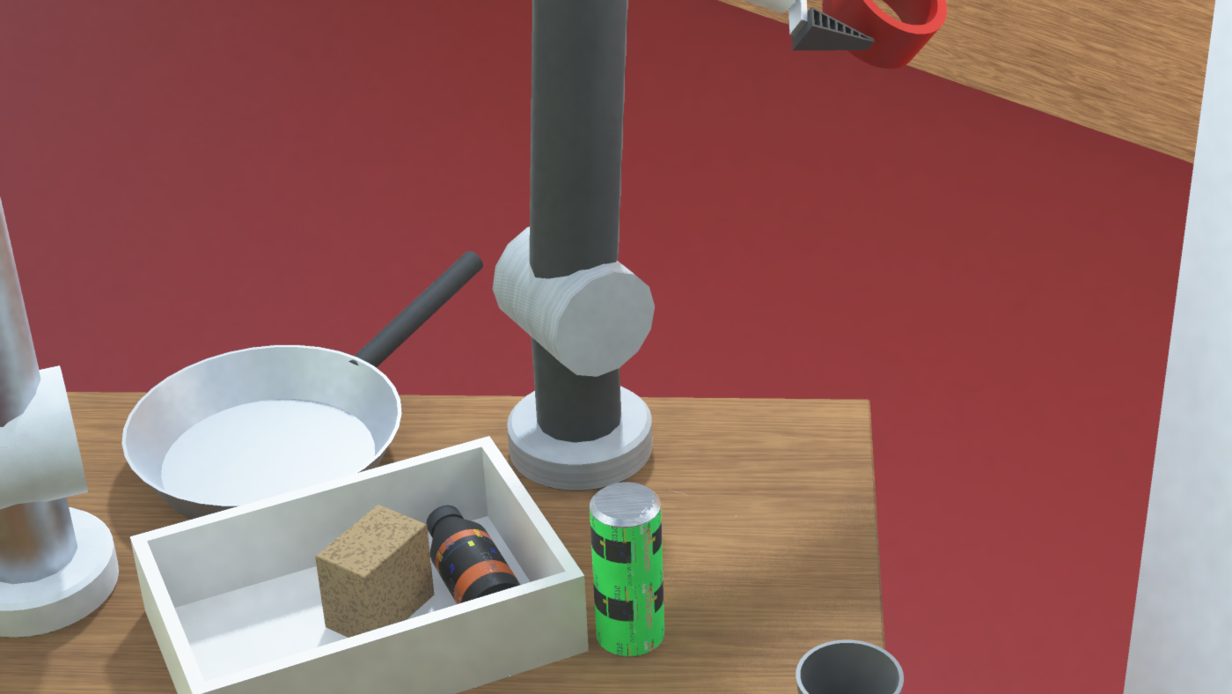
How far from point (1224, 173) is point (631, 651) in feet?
1.938

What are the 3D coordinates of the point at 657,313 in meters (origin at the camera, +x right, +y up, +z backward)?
(0.073, 0.058, -3.647)

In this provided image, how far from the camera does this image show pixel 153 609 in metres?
1.598

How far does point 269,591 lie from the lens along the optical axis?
1680 millimetres

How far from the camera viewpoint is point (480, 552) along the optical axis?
1.633 metres

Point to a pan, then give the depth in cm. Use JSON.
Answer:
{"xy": [275, 415], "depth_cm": 188.5}

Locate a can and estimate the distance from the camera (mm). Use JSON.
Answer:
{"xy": [627, 569], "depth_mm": 1551}

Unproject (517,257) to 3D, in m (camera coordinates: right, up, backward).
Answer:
(-0.082, 0.074, -1.735)

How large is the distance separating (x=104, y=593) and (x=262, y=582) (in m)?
0.125

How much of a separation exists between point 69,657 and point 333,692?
0.241 m

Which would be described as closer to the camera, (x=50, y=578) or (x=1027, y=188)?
(x=50, y=578)

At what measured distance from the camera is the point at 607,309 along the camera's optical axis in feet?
5.581

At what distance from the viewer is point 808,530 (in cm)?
172.6

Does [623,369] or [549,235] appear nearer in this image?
[549,235]

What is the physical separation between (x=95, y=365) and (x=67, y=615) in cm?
198.7

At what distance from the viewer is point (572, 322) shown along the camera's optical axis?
1687 mm

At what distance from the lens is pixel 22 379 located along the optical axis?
1.577 metres

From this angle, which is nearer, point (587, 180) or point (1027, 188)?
point (587, 180)

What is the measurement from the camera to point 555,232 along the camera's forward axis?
167.6 cm
